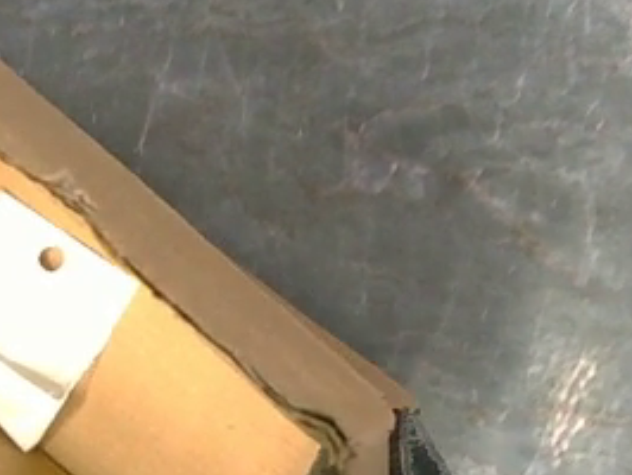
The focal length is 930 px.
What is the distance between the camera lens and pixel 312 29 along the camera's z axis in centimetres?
28.1

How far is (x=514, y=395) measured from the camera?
0.886ft

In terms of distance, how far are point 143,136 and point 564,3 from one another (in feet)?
0.43

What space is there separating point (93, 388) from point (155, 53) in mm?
102

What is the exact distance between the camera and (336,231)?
280 mm

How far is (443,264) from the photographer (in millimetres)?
274

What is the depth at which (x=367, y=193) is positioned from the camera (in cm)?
27.8

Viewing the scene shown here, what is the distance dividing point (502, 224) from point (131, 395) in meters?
0.12

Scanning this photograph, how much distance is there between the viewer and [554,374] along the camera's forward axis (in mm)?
268

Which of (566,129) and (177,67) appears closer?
(566,129)

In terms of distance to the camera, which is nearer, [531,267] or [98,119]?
[531,267]

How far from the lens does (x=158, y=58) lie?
0.29m

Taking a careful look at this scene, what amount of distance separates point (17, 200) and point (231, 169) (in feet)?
0.21

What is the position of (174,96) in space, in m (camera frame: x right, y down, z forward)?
(-0.042, -0.042, 0.289)

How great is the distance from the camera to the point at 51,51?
29.5 centimetres

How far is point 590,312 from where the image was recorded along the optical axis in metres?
0.27

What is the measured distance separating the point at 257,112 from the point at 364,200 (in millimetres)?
41

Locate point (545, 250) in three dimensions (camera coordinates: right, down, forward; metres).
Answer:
(0.067, 0.004, 0.269)

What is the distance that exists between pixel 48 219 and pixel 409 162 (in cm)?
10.8

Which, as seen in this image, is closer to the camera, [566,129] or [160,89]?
[566,129]

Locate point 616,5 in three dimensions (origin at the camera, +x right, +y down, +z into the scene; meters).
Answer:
(0.086, -0.066, 0.265)
